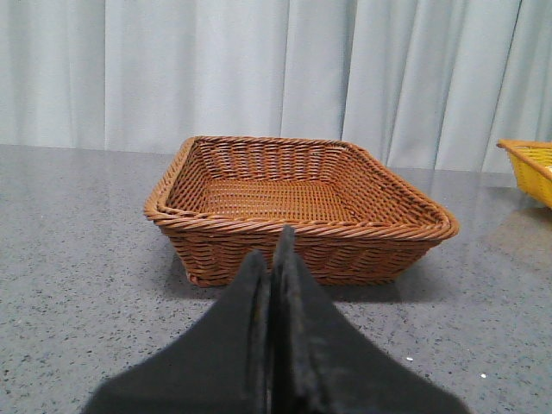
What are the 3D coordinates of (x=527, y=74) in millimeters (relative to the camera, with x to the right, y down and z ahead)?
(462, -209, 786)

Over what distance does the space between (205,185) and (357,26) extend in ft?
1.312

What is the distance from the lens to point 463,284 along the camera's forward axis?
0.375 meters

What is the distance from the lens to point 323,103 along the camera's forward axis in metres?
0.772

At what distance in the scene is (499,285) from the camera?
0.376 meters

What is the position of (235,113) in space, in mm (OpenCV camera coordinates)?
(-76, -135, 768)

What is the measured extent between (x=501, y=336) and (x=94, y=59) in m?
0.707

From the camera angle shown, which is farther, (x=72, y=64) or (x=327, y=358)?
(x=72, y=64)

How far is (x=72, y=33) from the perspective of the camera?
0.707m

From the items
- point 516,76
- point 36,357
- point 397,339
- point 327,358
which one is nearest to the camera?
point 327,358

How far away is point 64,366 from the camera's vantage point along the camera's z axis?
24.5 centimetres

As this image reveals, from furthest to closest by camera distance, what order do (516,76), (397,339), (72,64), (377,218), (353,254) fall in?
(516,76), (72,64), (377,218), (353,254), (397,339)

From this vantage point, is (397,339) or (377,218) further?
(377,218)

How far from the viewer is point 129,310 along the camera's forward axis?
30.1 cm

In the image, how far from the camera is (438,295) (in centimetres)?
35.2

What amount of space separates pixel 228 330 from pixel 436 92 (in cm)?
80.7

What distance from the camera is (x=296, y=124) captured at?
0.780 metres

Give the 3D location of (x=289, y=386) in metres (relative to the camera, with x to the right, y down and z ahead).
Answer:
(0.002, 0.033, 0.071)

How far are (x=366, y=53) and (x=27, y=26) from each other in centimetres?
57.1

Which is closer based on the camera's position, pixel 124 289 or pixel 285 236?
pixel 285 236

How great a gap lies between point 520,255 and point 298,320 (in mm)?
444

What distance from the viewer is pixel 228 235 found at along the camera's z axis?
298 millimetres

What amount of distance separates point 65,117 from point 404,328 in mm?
685
